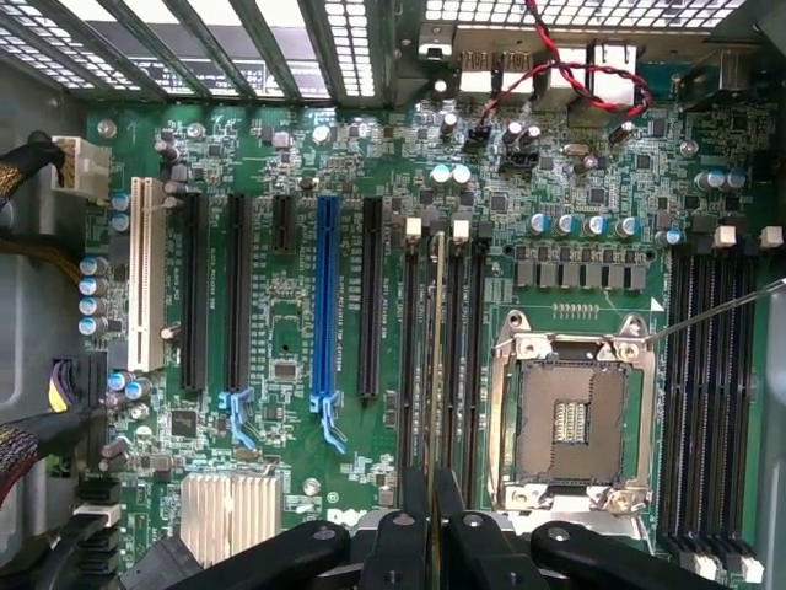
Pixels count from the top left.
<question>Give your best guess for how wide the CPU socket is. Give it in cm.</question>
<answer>7.8 cm.</answer>
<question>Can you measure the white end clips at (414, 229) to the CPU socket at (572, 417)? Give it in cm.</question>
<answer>11.6 cm.</answer>
